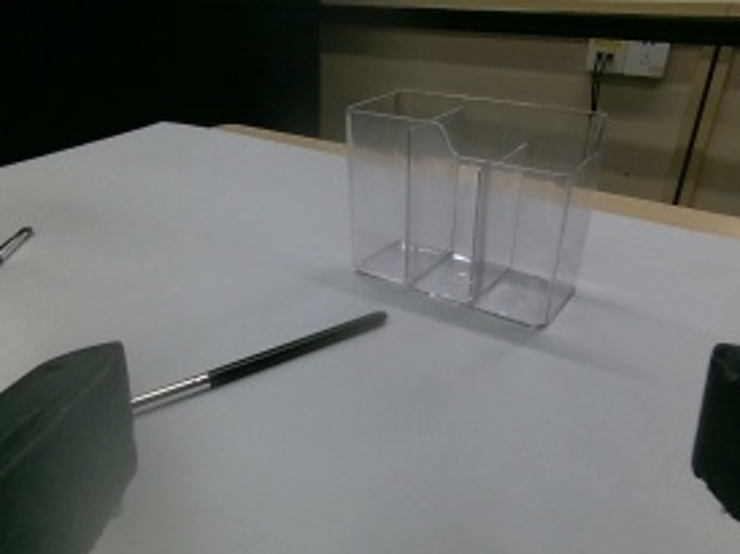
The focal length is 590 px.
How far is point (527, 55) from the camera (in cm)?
144.0
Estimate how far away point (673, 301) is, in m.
0.331
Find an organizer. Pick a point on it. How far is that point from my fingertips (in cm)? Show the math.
Where the fingertips would meet: pixel (407, 356), depth: about 11.2 cm
Organizer: pixel (479, 204), depth: about 29.5 cm
Ahead = object depth - fingertip depth = 29.5 - 11.2 = 18.3 cm
Right of the fingertips: about 5.1 cm
Down from the fingertips: about -6.6 cm
Distance = sqrt(ahead^2 + right^2 + down^2) = sqrt(18.3^2 + 5.1^2 + (-6.6)^2) = 20.1 cm
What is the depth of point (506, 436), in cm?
24.5
